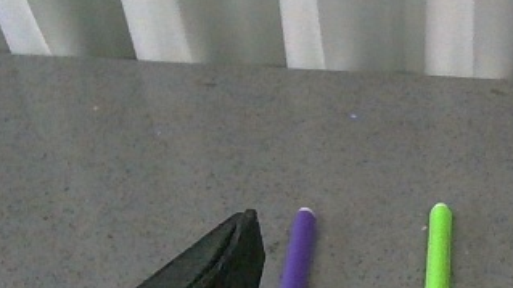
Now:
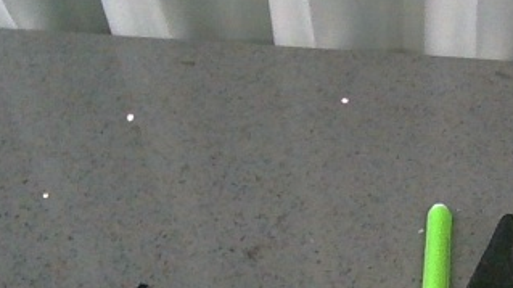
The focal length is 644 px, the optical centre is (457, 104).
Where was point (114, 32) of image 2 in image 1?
[140, 57]
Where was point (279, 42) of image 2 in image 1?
[291, 65]
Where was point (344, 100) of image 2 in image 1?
[353, 116]
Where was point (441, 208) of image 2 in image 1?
[442, 207]
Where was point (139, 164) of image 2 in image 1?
[168, 173]
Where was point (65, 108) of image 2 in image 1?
[98, 124]
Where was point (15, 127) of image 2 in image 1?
[54, 142]
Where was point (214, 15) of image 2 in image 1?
[232, 40]
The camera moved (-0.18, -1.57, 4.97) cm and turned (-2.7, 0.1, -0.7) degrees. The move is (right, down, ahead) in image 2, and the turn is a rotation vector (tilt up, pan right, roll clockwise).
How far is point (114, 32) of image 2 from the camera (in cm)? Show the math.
Match in image 1: (140, 57)
Lens distortion: small
Without the rotation = (140, 57) rotated by (2.7, -0.1, 0.7) degrees = (138, 22)
Disparity in x = 138 - 114 = 24 px
Pixels from centre = 138 - 457 = -319 px
Depth = (focal length · move right - pixels from centre · move ahead) / disparity = (644 · (-0.18) - (-319) · 4.97) / 24 = (-115.92 - (-1585.43)) / 24 = 1469.51 / 24 = 61.2 cm
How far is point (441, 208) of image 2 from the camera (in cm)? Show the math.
Match in image 1: (442, 207)
Lens distortion: small
Without the rotation = (442, 207) rotated by (2.7, -0.1, 0.7) degrees = (440, 176)
Disparity in y = 176 - 208 = -32 px
Pixels from centre = 176 - 104 = 72 px
Depth = (focal length · move down - pixels from centre · move ahead) / disparity = (644 · (-1.57) - 72 · 4.97) / (-32) = (-1011.08 - 357.84) / (-32) = -1368.92 / (-32) = 42.8 cm
